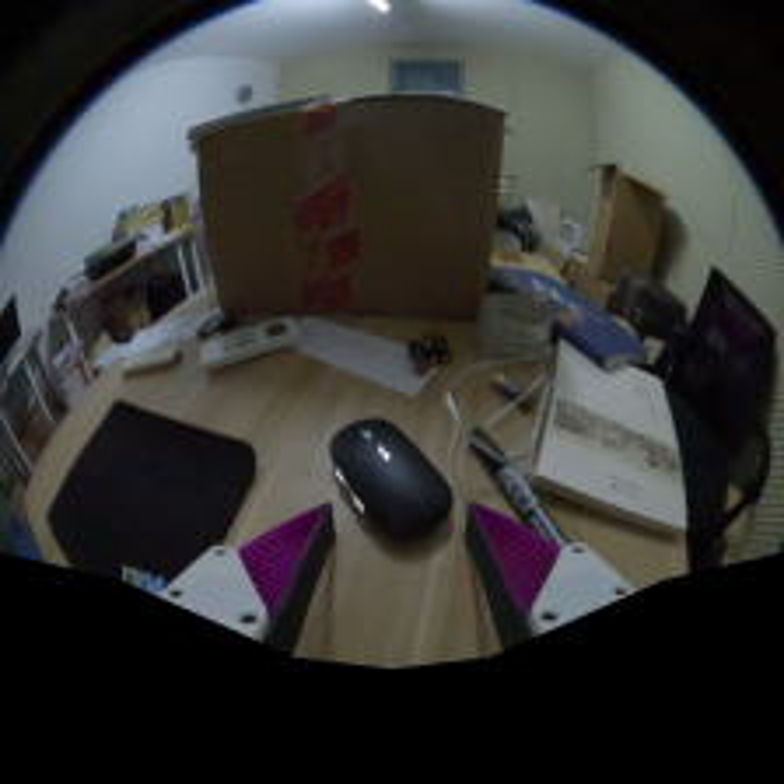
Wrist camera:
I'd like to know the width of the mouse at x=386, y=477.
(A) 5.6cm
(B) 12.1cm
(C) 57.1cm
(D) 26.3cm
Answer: A
